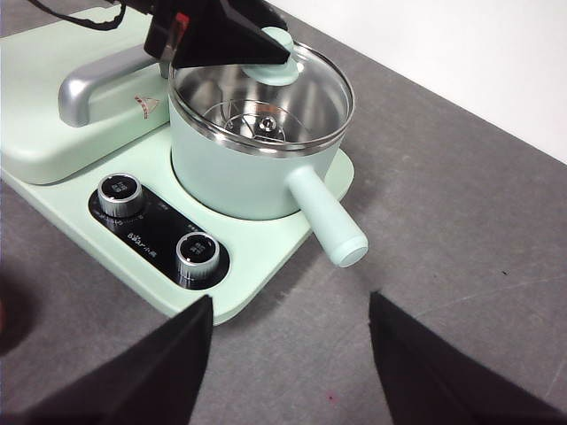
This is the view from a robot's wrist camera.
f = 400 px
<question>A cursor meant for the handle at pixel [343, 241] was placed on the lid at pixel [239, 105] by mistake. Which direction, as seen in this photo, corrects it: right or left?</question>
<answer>right</answer>
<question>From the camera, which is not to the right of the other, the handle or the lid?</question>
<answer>the lid</answer>
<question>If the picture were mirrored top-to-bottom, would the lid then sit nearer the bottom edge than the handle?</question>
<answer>yes</answer>
